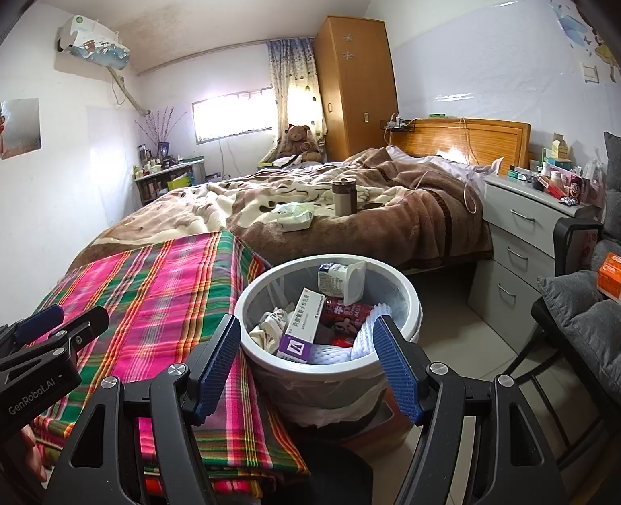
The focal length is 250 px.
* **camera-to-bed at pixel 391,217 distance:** 0.744 m
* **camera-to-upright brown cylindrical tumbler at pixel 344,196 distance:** 0.784 m
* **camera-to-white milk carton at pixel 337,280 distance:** 0.361 m
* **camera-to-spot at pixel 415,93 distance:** 1.584 m
